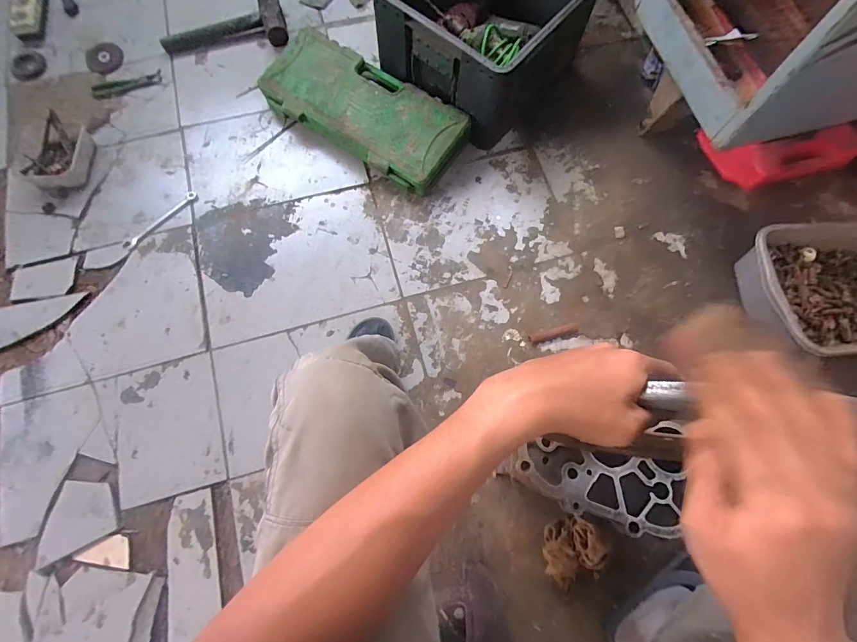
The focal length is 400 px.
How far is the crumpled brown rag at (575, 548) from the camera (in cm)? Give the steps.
Endpoints: (567, 515), (567, 589)
Real span: about 12.6 cm
Span in pixels = 589 - 515 = 74 px
Depth = focal length * real span / span in pixels = 400 * 12.6 / 74 = 68.1 cm
